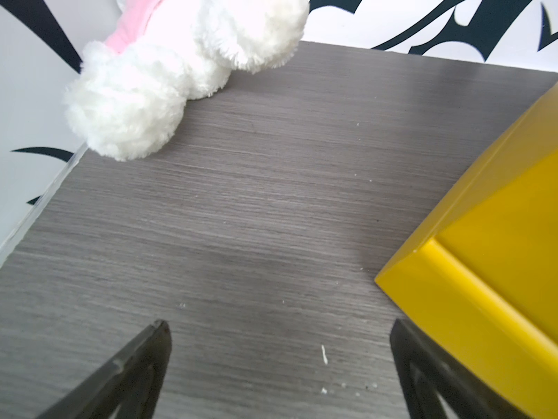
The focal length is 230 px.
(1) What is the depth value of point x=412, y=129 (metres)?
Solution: 0.260 m.
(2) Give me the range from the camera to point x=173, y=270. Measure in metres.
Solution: 0.175 m.
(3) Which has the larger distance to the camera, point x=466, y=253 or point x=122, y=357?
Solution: Point x=466, y=253.
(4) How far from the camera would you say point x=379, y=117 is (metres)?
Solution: 0.268 m.
